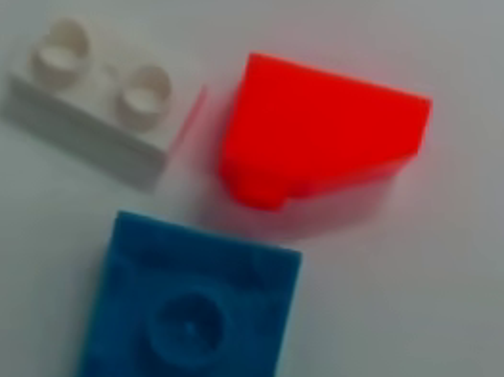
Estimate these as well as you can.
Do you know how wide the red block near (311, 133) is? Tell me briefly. Just about 2.0 cm.
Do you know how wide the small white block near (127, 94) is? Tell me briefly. Just about 1.7 cm.
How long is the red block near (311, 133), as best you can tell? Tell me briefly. My estimate is 2.9 cm.
